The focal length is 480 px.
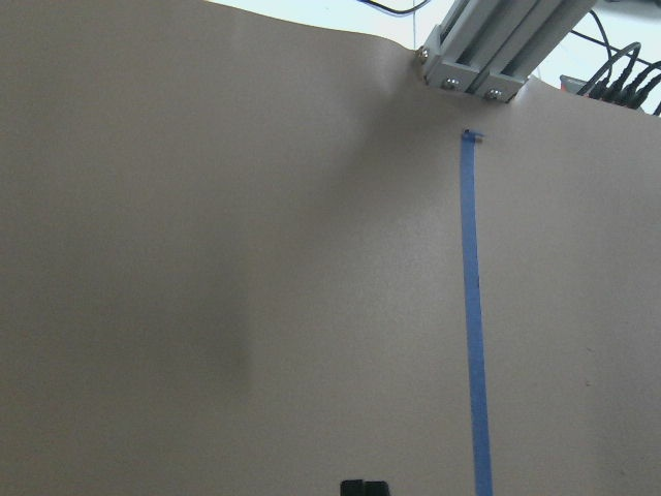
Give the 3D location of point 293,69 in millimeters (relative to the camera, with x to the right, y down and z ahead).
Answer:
(-24, -115, 306)

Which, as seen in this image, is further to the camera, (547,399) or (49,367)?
(547,399)

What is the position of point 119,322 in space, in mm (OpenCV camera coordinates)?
(-102, 35, 231)

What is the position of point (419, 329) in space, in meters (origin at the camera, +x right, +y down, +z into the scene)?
(0.050, 0.044, 0.269)

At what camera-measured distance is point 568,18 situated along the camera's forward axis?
271mm

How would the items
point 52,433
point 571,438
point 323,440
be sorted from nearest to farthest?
point 52,433
point 323,440
point 571,438

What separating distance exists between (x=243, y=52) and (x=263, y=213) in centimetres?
11.0

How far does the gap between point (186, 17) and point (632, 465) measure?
1.241ft

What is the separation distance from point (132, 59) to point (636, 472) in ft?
1.238

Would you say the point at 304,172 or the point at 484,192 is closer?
the point at 304,172

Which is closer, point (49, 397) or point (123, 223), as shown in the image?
point (49, 397)

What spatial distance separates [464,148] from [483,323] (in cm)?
11.8

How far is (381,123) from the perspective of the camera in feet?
1.018

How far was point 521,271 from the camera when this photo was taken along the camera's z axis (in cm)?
30.0

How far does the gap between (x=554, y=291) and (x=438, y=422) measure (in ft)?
0.379

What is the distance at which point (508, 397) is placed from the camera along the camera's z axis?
0.270 meters

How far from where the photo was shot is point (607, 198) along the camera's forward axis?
34.0 cm

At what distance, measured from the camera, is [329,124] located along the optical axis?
0.300 meters

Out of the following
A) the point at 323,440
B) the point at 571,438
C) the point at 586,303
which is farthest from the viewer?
the point at 586,303

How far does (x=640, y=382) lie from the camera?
0.296 metres

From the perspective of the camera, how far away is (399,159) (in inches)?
11.98

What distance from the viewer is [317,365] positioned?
0.248 meters

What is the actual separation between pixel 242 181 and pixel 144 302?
0.085 metres
